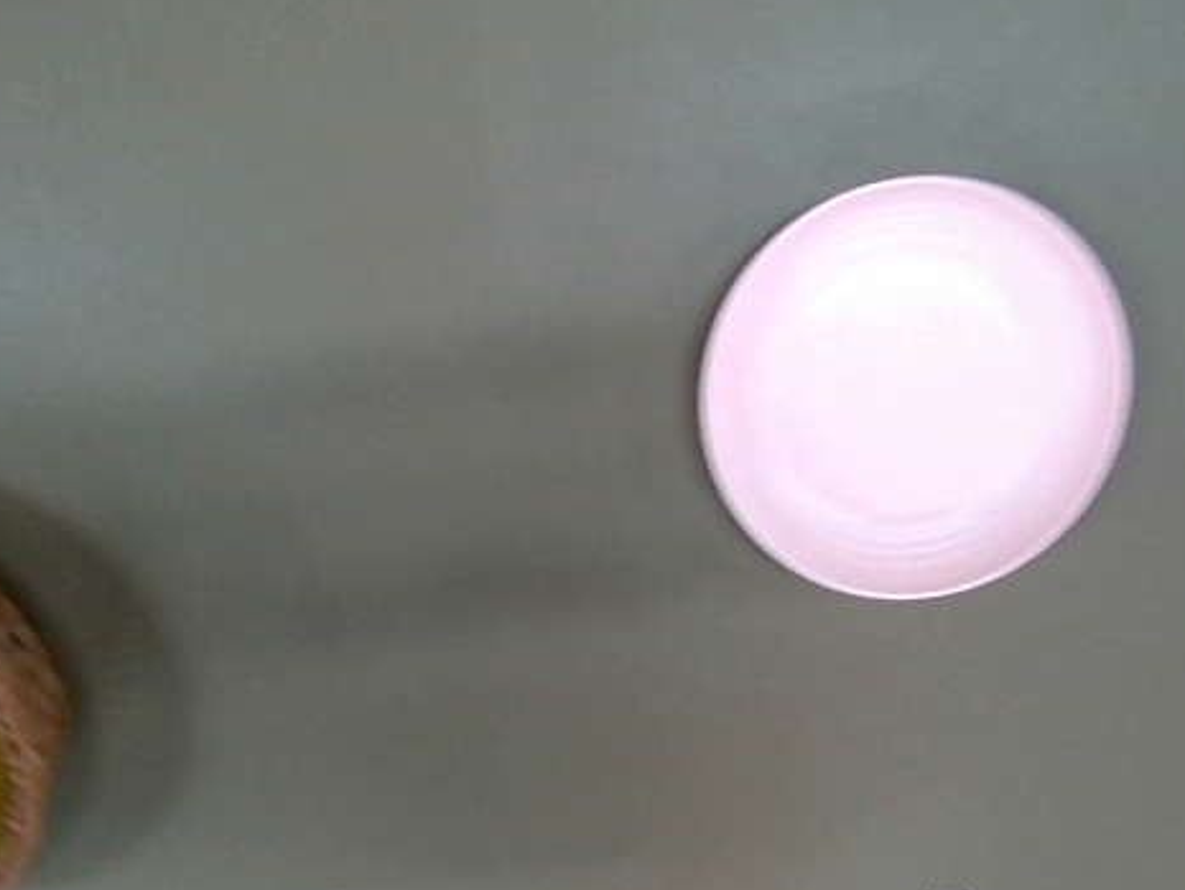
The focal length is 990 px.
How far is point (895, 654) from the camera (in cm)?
52.4
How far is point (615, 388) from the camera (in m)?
0.481
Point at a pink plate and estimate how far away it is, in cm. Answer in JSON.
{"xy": [916, 378], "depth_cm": 47.2}
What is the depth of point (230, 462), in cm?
49.3
